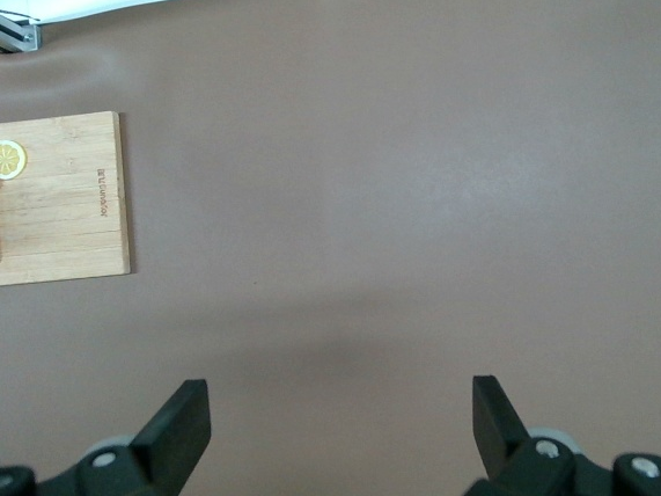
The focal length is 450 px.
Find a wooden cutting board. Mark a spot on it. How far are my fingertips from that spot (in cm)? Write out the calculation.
Where the fingertips would meet: pixel (343, 383), depth: about 16.4 cm
Wooden cutting board: pixel (63, 209), depth: about 64.8 cm
Ahead = object depth - fingertip depth = 64.8 - 16.4 = 48.4 cm
Right of the fingertips: about -44.2 cm
Down from the fingertips: about -7.5 cm
Total distance = sqrt(ahead^2 + right^2 + down^2) = sqrt(48.4^2 + (-44.2)^2 + (-7.5)^2) = 66.0 cm
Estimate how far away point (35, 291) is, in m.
0.664
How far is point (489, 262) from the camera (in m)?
0.617
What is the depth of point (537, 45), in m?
0.621
